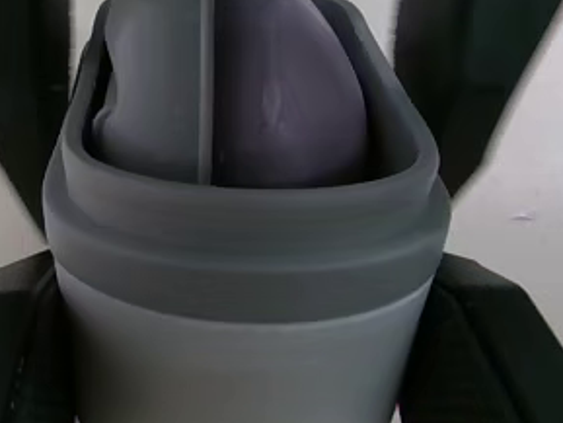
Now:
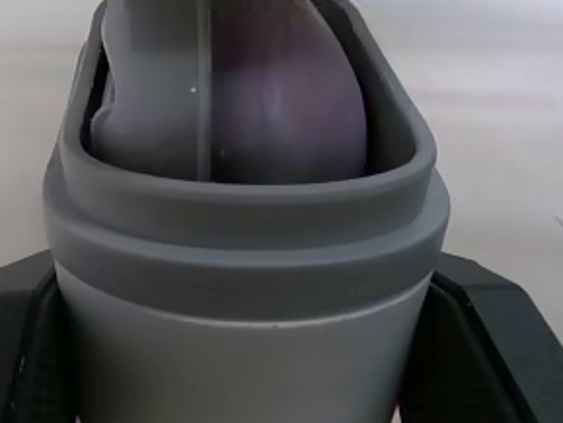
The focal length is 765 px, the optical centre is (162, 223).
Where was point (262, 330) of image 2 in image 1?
moved
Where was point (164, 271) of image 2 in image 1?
moved
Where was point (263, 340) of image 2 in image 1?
moved
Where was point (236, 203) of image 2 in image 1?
moved
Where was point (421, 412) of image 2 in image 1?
on the gripper
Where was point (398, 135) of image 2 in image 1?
on the gripper
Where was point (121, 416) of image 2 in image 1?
on the gripper
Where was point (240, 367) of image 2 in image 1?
moved
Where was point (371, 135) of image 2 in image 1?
on the gripper
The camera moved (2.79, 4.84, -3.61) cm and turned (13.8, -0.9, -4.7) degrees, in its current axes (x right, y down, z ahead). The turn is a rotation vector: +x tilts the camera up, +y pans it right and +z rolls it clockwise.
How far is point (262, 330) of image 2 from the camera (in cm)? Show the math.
Same point in image 1: it moved, so can't triangulate
Depth ≈ 7.1 cm
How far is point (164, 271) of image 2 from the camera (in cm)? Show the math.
Same point in image 1: it moved, so can't triangulate
Depth ≈ 7.0 cm
